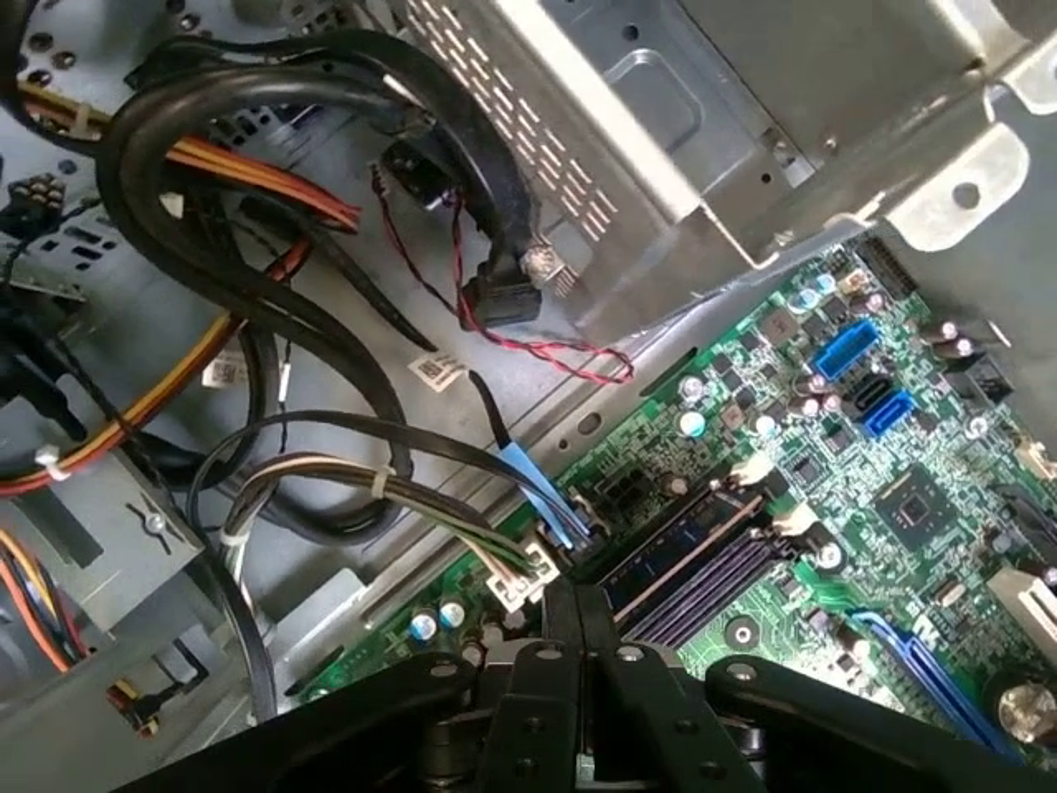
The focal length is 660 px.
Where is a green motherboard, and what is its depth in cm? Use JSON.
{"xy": [915, 512], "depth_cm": 21.7}
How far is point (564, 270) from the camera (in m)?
0.171
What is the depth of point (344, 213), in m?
0.186
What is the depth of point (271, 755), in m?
0.082
